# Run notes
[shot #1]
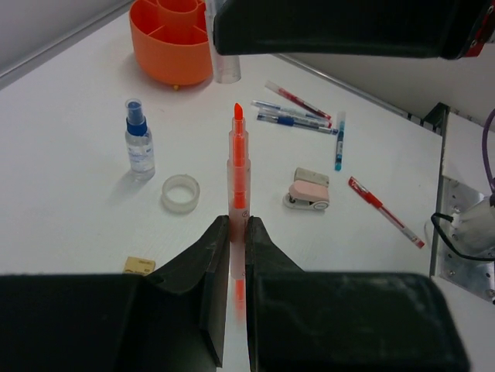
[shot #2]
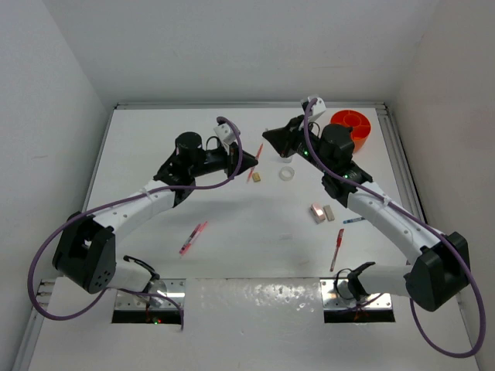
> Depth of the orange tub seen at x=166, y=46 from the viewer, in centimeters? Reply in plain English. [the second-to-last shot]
44.5 cm or so.
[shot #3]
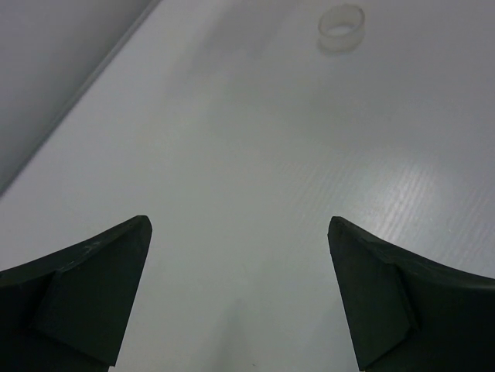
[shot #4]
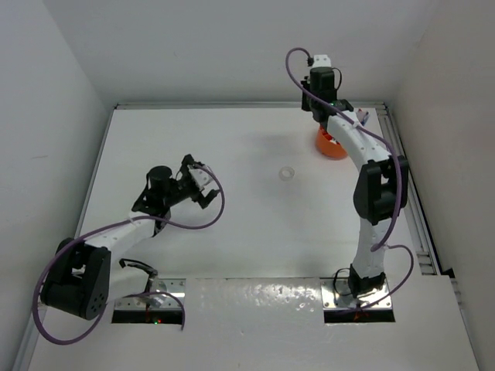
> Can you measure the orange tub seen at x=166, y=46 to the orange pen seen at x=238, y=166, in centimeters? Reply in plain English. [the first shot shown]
Best guess: 39.6 cm.
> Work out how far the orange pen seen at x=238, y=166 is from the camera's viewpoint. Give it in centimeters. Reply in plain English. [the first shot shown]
Its depth is about 12.5 cm.
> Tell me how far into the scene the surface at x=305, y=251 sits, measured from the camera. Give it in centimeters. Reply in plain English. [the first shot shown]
Close to 41.2 cm.
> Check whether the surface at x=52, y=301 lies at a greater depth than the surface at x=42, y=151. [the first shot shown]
no
